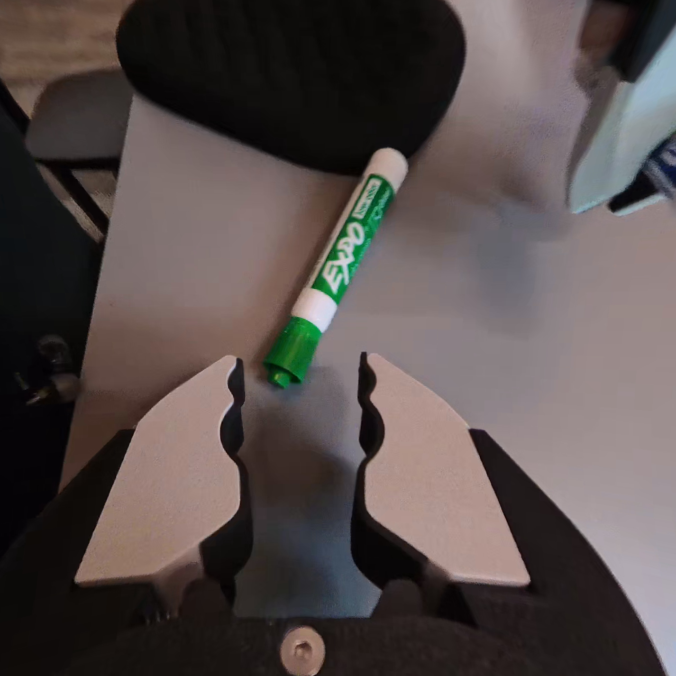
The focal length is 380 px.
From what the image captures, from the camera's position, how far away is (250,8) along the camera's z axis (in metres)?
0.227

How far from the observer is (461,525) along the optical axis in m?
0.068

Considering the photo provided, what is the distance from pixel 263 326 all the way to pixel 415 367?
7.0 cm

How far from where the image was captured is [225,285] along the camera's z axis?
7.11 inches

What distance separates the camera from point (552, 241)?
0.198 meters

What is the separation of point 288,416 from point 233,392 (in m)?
0.054

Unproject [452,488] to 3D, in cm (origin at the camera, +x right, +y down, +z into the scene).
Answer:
(2.3, 3.1, 7.7)

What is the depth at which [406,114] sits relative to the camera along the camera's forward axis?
0.204 meters

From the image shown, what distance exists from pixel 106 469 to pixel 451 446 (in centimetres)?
7.7

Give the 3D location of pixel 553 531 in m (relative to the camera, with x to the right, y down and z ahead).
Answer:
(0.039, 0.036, 0.069)

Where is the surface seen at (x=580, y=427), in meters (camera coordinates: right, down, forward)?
(0.098, 0.039, 0.162)

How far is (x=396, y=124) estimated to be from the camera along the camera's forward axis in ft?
0.662

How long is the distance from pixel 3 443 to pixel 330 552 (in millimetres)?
131

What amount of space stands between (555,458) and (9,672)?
17.4 centimetres

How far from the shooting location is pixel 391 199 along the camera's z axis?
191 millimetres

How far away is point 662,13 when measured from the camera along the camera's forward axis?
0.115m

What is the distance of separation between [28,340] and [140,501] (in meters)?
0.124

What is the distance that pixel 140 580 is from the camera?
5.4 cm
